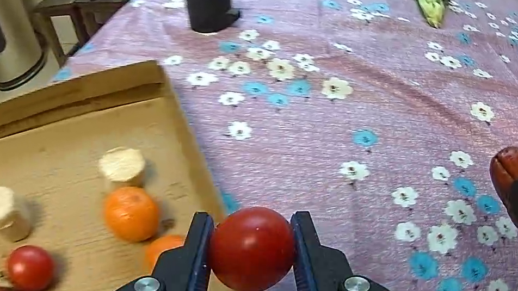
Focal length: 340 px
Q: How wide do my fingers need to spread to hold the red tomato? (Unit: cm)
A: ~2.9 centimeters
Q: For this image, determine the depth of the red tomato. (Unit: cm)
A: ~9.7 centimeters
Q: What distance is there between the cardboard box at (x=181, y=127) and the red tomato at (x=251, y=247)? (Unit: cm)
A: ~17.0 centimeters
